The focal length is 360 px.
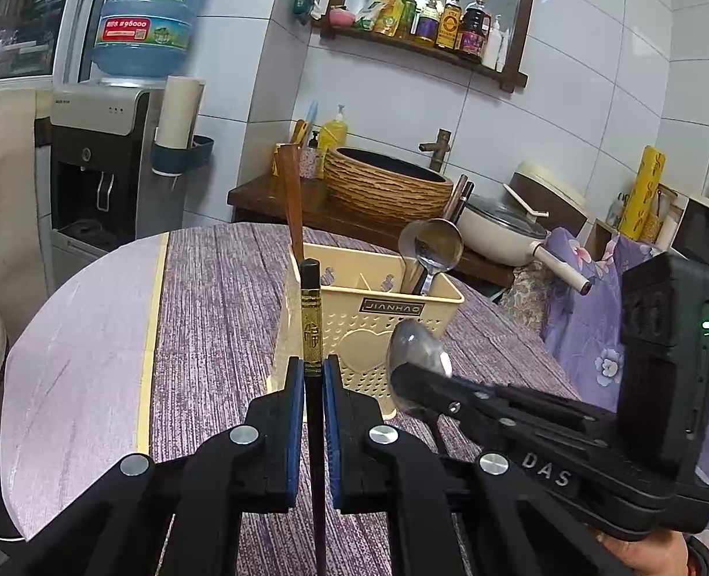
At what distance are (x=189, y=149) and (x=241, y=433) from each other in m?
0.794

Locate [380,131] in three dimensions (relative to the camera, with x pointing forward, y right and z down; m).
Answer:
(1.160, 0.102, -0.547)

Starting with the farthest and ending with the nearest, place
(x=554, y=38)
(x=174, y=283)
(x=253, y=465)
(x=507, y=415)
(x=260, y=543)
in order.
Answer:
(x=554, y=38) → (x=174, y=283) → (x=260, y=543) → (x=507, y=415) → (x=253, y=465)

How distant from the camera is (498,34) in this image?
2.914 ft

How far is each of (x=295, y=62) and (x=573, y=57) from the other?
103.6 centimetres

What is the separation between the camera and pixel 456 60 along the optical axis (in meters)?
0.949

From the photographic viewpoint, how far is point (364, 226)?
861mm

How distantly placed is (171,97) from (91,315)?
529mm

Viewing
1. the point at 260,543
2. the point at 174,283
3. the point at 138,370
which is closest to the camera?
the point at 260,543

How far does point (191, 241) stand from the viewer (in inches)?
21.52

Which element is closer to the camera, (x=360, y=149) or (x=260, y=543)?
(x=260, y=543)

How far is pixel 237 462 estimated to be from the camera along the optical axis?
2.71 inches

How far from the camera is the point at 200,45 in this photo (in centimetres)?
72.7

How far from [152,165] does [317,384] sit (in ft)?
2.597

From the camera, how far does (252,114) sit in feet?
2.772

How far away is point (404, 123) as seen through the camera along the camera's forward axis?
1.141 metres

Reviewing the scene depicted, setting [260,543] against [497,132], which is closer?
[260,543]

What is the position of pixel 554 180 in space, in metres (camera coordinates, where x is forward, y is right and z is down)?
(0.982, 0.654, -0.334)

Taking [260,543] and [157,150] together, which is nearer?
[260,543]

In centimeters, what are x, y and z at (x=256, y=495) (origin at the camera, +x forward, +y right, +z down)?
(6.3, -1.9, 4.4)

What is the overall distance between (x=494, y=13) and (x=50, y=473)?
149.5 centimetres

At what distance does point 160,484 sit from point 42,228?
1049 millimetres

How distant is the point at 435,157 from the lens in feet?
3.622
